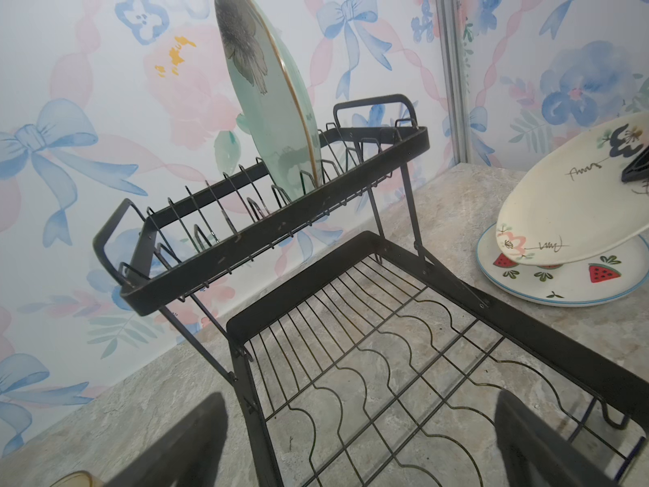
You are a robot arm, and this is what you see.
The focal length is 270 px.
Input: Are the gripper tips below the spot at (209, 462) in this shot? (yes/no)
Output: No
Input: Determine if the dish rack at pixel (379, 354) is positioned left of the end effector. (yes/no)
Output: No
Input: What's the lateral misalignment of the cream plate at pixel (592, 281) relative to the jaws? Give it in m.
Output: 0.303 m to the right
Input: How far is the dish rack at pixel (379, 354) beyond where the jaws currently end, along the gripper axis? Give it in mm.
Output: 213 mm
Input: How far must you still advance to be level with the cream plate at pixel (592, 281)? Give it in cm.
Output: 23.2 cm
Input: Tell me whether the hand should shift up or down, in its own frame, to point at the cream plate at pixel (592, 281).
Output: Down
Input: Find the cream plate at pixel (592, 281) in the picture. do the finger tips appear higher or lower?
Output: Lower
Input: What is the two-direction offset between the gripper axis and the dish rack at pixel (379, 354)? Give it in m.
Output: 0.029 m to the right, 0.199 m down
